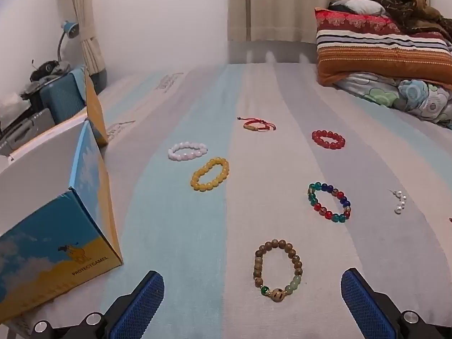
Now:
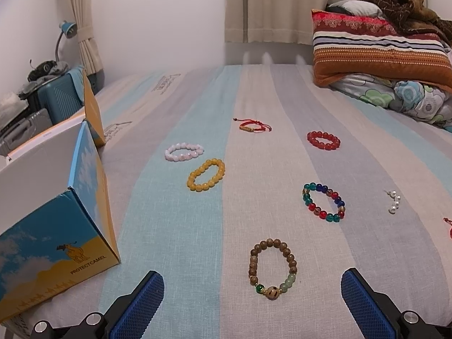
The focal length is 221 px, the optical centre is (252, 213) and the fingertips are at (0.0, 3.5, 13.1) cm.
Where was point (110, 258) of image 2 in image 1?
[113, 259]
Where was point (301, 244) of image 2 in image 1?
[306, 245]
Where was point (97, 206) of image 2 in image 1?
[99, 206]
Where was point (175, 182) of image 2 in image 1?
[178, 182]
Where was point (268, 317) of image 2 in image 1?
[272, 320]
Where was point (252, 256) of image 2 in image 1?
[257, 257]
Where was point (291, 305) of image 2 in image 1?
[296, 307]
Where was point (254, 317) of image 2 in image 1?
[258, 320]
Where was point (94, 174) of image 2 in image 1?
[95, 173]
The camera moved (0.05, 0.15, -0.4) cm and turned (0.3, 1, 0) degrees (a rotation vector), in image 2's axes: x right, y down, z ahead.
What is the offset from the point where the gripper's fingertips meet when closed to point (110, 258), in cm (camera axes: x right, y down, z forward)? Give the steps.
Match in image 1: (113, 259)
Lens distortion: too large to triangulate
Depth ~ 21.3 cm
Right of the camera ~ -16.3 cm
Down from the camera ~ 5.1 cm
From the fingertips = (right, down, depth) - fingertips = (-16.3, 5.1, 21.3) - (0.0, 3.5, 13.1) = (-16.3, 1.6, 8.2) cm
Would closing now pinch that exact spot? no
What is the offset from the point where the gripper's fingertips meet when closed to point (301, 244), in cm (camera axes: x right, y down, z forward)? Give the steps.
Match in image 1: (306, 245)
Lens distortion: small
Without the rotation = (306, 245) rotated by (-0.3, -1, 0) degrees = (302, 246)
Shift in y = 246 - 244 = 2 px, too small to triangulate
Depth ~ 24.7 cm
Right of the camera ~ 5.7 cm
Down from the camera ~ 3.5 cm
From the fingertips = (right, down, depth) - fingertips = (5.7, 3.5, 24.7) - (0.0, 3.5, 13.1) = (5.7, 0.0, 11.6) cm
Would closing now pinch that exact spot? no
